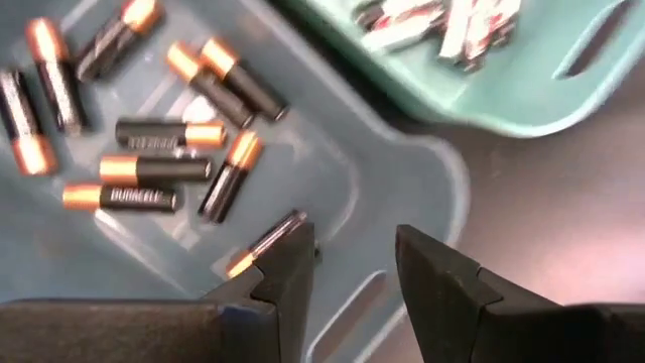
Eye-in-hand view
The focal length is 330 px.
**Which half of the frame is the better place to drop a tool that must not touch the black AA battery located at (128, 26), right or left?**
right

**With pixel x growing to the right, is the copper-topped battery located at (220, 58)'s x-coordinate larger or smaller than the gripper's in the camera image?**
smaller

